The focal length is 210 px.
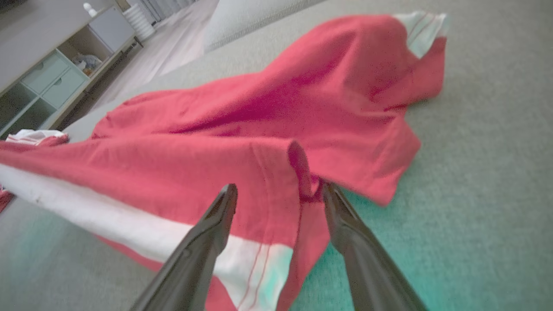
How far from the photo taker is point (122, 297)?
0.154 metres

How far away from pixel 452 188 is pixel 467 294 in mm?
50

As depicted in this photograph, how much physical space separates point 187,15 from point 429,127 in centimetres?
339.1

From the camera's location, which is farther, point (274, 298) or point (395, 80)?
point (395, 80)

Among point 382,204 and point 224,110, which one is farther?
point 224,110

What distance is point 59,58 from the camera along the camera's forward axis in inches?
66.37

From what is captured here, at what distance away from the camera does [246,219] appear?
116 millimetres

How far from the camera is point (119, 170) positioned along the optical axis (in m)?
0.149

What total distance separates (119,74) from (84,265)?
9.014 ft

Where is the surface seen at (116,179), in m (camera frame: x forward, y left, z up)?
(0.146, 0.111, -0.005)

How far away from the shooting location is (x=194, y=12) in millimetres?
2574

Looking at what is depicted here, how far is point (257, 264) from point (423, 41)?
150 mm

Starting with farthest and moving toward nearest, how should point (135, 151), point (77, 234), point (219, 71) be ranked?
point (219, 71), point (77, 234), point (135, 151)

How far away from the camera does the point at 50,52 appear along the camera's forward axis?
5.350 ft

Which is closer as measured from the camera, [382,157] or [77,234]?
[382,157]

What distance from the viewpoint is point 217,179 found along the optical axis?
12.0 cm

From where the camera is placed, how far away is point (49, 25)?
1.910m

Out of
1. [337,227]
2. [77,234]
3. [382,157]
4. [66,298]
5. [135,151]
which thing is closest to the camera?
[337,227]

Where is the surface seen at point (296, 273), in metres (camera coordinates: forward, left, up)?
(0.108, -0.010, -0.051)

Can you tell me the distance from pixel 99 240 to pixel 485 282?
0.274 metres

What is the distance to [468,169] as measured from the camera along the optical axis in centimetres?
10.9

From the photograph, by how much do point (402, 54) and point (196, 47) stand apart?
1982 mm

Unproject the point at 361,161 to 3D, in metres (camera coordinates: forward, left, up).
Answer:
(0.116, -0.046, 0.006)
